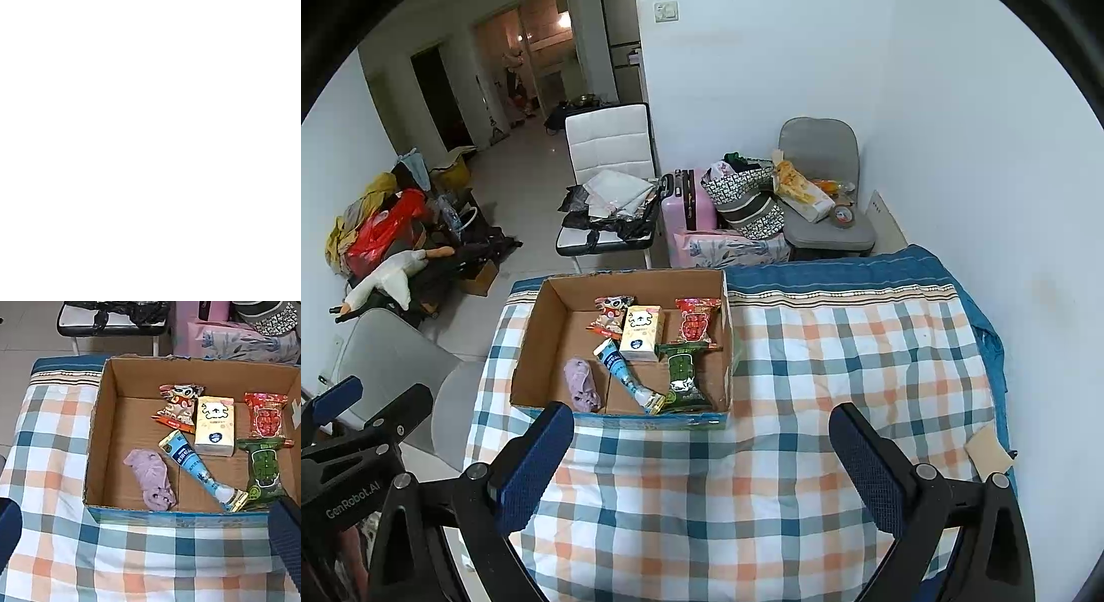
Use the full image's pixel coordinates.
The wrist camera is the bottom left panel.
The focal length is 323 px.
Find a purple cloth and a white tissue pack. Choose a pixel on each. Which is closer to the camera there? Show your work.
Purple cloth: pixel (153, 478), depth ≈ 46.6 cm
White tissue pack: pixel (214, 424), depth ≈ 52.4 cm
Comparison: 46.6 < 52.4
Closer: purple cloth
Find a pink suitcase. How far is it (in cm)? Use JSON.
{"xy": [200, 303], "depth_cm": 123.6}
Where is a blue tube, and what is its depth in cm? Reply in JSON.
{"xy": [195, 466], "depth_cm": 50.6}
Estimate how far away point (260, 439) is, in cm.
50.8
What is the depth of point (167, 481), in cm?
46.5
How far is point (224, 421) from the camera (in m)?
0.524
